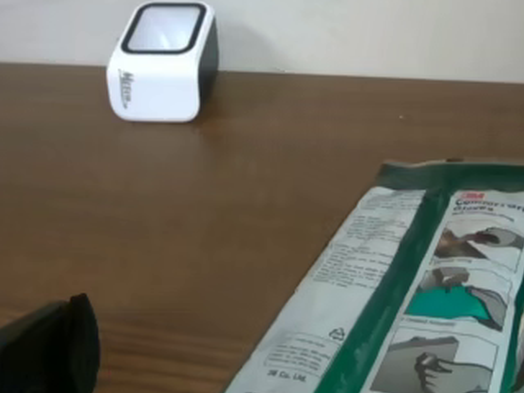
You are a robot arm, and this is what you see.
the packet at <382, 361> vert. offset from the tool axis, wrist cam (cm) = down by 13.0
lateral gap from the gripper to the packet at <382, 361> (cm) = right by 1.8
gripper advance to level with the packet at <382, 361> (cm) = 11.5
